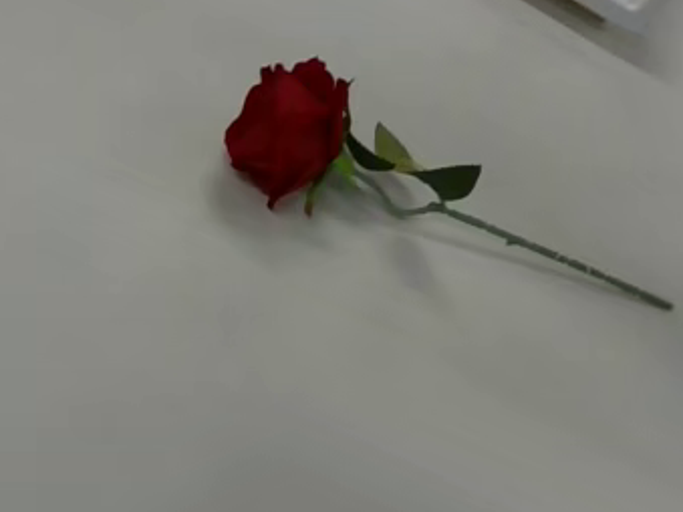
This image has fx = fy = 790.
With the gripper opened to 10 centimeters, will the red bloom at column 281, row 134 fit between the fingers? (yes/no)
yes
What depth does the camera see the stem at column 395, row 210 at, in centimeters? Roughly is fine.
53 centimeters
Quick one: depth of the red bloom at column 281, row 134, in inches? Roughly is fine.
18 inches
